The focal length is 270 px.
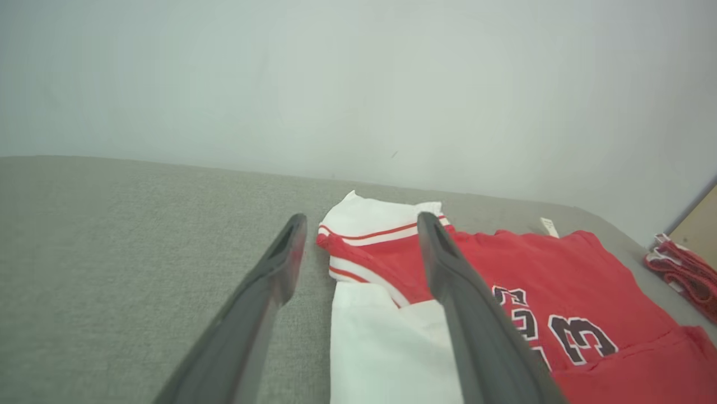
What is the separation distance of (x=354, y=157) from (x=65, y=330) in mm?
501

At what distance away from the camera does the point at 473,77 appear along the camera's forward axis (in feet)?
1.798

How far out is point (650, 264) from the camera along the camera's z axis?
41.7 cm

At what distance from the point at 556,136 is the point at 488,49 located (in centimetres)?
31.4

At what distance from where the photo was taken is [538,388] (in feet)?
0.164

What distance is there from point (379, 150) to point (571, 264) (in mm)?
393

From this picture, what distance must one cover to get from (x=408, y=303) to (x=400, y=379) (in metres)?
0.056

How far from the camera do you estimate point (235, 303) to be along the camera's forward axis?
0.070 m

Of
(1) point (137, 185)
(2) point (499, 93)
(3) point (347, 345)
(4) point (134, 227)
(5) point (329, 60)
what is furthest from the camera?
(2) point (499, 93)

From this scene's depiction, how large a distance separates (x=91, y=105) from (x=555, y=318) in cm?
70.1

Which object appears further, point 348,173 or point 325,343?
point 348,173

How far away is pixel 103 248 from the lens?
21.4cm

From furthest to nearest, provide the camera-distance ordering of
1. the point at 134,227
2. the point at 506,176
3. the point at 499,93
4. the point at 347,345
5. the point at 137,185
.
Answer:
the point at 506,176 → the point at 499,93 → the point at 137,185 → the point at 134,227 → the point at 347,345

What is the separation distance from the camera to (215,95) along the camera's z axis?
0.460 m

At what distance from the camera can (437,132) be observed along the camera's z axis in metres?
0.599

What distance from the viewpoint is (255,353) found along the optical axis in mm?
65

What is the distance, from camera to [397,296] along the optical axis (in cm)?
21.4

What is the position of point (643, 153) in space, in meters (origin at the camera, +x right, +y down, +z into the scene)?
(0.851, -0.181, 0.776)

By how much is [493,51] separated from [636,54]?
1.251 feet

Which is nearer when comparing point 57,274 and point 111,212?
point 57,274

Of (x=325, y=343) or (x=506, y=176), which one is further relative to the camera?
(x=506, y=176)

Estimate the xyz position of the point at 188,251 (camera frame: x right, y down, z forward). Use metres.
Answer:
(-0.148, 0.032, 0.231)

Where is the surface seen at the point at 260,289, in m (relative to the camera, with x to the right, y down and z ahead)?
(-0.028, 0.021, 0.076)
